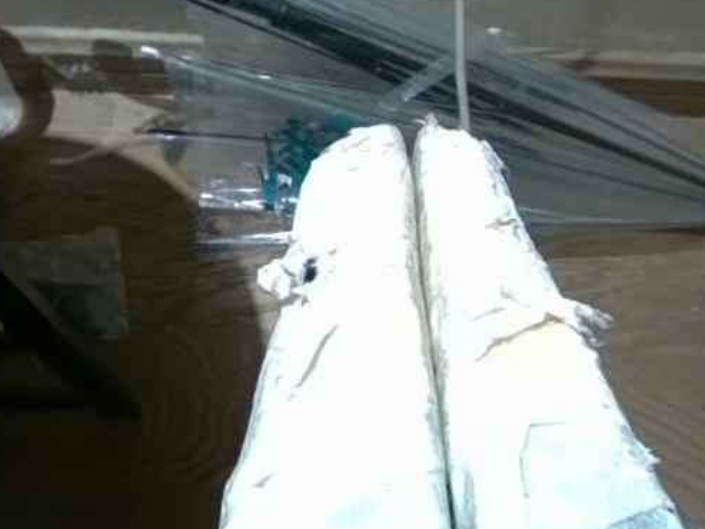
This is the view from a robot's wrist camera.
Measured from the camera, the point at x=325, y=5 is 67.6 centimeters away.
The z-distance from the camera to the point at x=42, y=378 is 74.6 centimeters.
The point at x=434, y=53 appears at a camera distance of 70.6 centimeters.
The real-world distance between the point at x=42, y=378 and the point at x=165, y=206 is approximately 17.6 centimeters.
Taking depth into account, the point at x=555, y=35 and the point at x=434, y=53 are 14.4 centimeters apart.
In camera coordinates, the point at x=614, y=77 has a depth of 82.7 centimeters.
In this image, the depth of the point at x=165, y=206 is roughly 80.0 centimeters.
